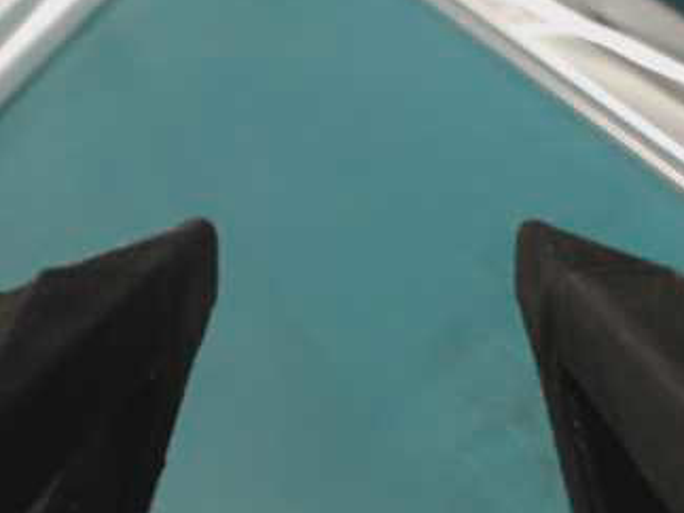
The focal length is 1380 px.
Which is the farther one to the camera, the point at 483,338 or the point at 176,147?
the point at 176,147

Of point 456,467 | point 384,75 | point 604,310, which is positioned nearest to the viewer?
point 604,310

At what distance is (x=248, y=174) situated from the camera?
1.340 feet

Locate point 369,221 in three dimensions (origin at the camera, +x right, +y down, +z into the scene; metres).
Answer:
(0.008, -0.010, 0.383)

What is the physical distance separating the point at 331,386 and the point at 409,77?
9.6 centimetres

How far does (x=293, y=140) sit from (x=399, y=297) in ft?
0.218

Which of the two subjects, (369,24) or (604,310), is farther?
(369,24)

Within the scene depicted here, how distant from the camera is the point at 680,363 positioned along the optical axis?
97mm

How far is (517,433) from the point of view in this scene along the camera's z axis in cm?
33.8

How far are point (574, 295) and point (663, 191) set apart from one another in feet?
0.756

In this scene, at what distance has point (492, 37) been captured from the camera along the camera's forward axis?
0.387 metres

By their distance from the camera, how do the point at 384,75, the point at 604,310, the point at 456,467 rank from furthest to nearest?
the point at 384,75 → the point at 456,467 → the point at 604,310

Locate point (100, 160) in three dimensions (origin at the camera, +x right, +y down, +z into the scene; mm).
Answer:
(-76, -30, 435)

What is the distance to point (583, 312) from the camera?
122 millimetres

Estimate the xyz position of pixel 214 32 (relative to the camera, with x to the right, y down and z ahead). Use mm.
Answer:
(-41, -71, 439)

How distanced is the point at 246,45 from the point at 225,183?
49mm

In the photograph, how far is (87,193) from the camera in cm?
43.1

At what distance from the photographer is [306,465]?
0.359m

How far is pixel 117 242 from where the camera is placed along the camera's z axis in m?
0.418

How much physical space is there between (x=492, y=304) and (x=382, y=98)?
0.257 feet

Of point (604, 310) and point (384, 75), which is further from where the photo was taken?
point (384, 75)

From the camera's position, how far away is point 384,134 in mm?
394

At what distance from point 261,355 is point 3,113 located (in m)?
0.144
